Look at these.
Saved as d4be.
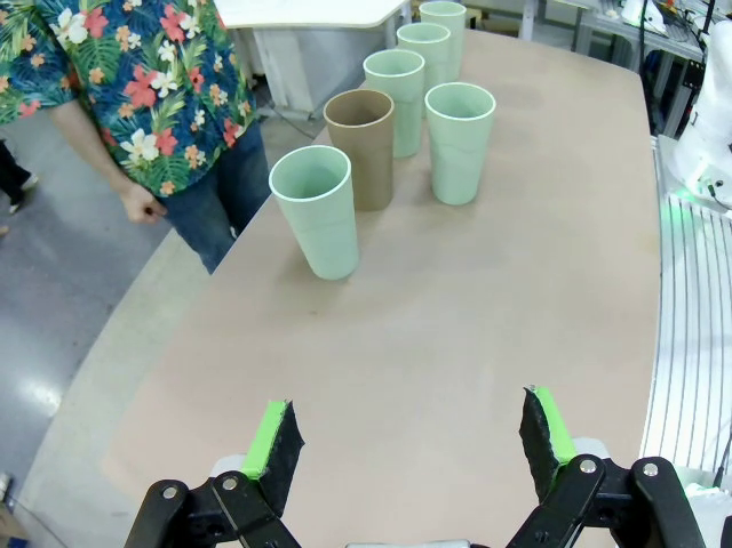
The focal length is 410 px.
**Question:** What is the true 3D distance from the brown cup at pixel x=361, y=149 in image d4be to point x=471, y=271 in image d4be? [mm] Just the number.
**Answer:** 210

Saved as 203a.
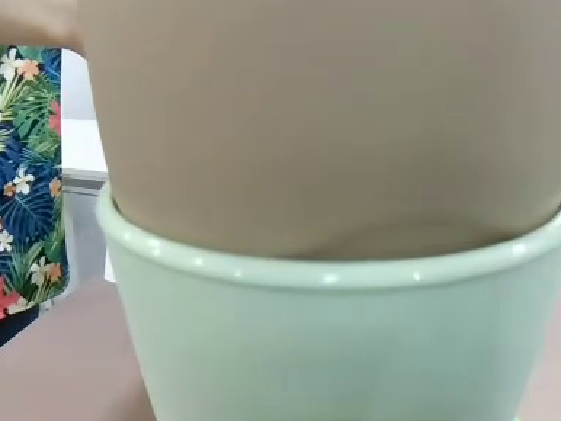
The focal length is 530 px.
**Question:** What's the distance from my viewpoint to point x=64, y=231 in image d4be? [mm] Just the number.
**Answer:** 2056

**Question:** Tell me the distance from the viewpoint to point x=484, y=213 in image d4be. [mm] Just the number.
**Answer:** 580

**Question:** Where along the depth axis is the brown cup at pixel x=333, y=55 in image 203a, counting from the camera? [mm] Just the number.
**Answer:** 54

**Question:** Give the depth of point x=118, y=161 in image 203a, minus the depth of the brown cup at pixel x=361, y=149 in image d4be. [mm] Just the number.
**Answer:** -423

